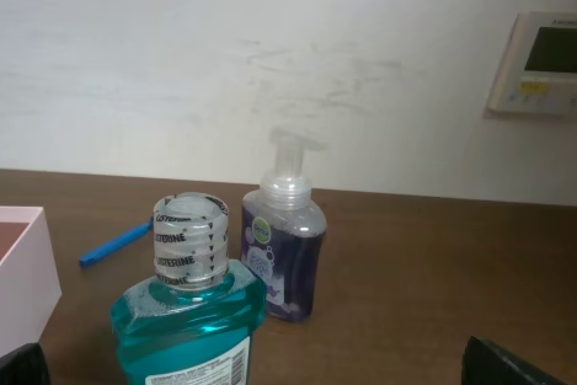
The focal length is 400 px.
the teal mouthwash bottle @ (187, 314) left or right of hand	Left.
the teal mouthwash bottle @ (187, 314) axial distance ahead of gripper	6.9 centimetres.
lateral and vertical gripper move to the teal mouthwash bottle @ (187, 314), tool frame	2.3 centimetres to the left, then 3.8 centimetres down.
